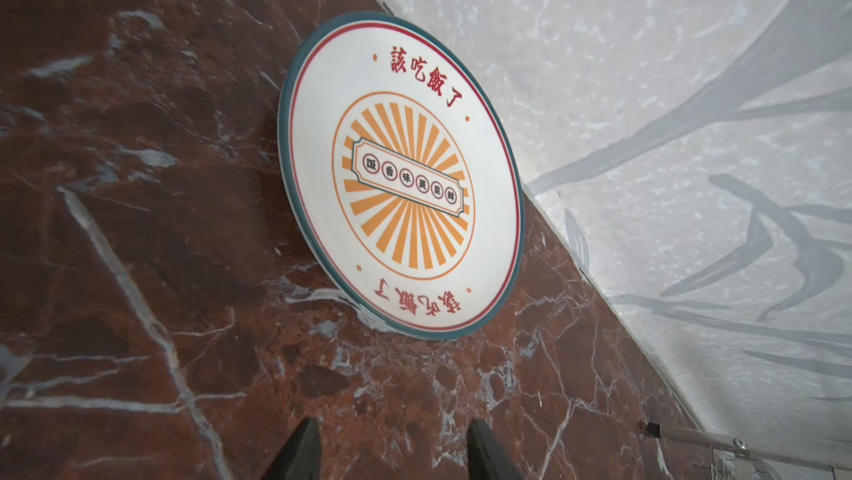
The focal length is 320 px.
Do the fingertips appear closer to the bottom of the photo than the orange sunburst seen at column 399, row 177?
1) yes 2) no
1)
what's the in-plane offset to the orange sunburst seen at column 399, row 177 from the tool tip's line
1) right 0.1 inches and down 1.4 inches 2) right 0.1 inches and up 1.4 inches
2)
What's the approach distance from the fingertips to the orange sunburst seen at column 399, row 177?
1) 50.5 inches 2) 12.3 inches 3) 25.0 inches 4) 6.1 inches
4)
